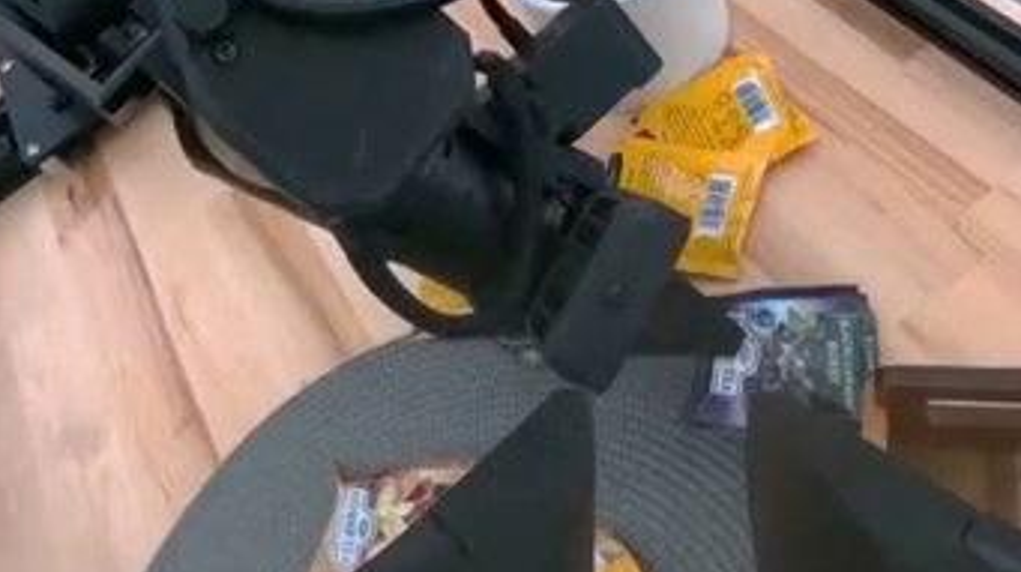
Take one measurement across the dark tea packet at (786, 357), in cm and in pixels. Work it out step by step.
Physical size ≈ 5.9 cm
Opposite edges: (723, 357), (875, 357)
Apparent size = 875 - 723 = 152 px
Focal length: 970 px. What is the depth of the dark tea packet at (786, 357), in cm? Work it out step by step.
Depth = focal length * physical size / apparent size = 970 * 5.9 / 152 = 37.7 cm
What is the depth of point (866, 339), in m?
0.378
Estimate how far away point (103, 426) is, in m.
0.502
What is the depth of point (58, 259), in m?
0.586
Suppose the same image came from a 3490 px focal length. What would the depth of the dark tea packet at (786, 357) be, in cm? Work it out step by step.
Depth = focal length * physical size / apparent size = 3490 * 5.9 / 152 = 135.5 cm
